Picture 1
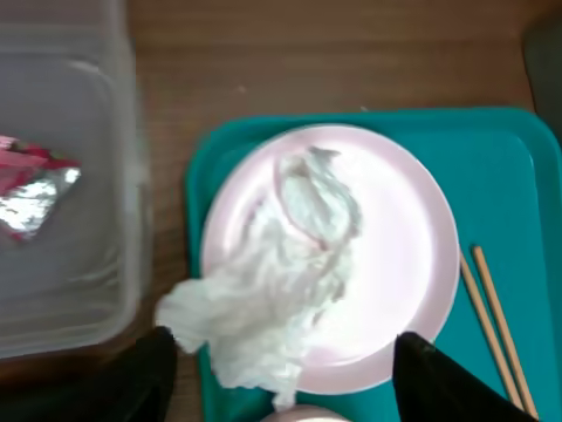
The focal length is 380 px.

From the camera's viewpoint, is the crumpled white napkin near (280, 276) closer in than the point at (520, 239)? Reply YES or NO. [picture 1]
YES
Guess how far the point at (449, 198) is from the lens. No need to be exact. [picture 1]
It's 30 cm away.
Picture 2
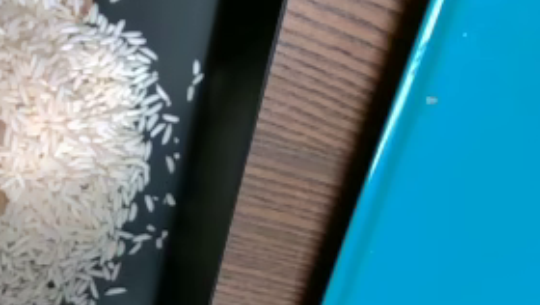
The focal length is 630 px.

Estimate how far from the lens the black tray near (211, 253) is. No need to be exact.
Its depth is about 20 cm.
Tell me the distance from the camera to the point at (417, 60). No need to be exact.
Somewhere near 22 cm.
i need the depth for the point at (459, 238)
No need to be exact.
About 25 cm from the camera.
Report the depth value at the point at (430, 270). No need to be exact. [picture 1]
29 cm or so.
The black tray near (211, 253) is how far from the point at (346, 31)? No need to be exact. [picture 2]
About 9 cm, straight-line.
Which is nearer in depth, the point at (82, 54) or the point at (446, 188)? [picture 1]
The point at (82, 54) sits closer.
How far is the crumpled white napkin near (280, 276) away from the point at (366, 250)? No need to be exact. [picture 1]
Just about 7 cm.
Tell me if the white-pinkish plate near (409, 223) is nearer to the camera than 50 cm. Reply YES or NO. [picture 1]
YES
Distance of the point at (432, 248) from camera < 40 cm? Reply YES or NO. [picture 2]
YES
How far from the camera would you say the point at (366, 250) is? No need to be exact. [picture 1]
The depth is 28 cm.
